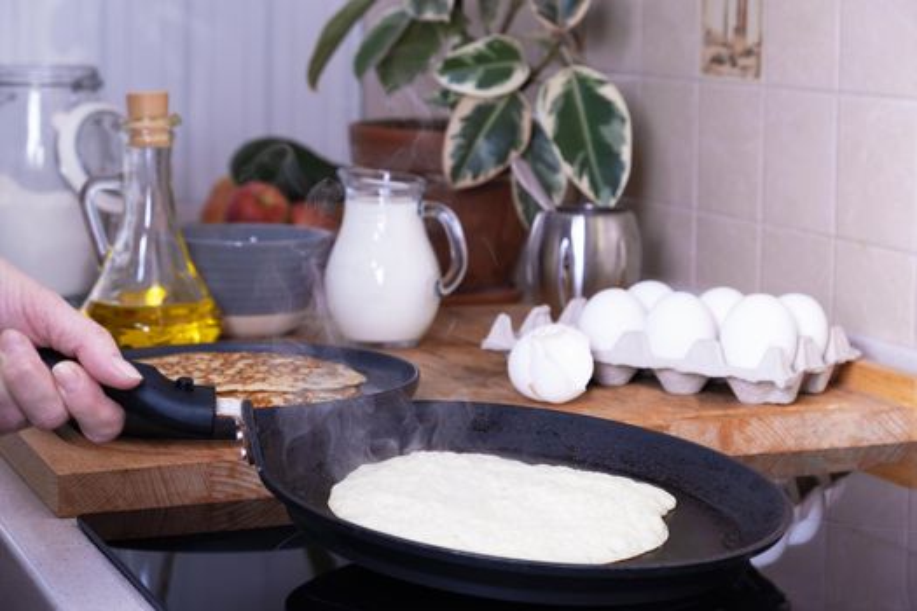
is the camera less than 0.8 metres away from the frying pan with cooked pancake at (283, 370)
Nope

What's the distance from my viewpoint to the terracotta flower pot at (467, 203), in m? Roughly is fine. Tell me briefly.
Around 2.3 metres.

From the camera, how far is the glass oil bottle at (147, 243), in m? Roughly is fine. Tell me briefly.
Its depth is about 2.1 metres.

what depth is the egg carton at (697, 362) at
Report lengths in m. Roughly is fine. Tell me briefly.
About 1.9 metres from the camera.

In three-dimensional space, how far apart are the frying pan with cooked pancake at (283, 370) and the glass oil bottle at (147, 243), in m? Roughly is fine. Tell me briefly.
Just about 0.2 metres.

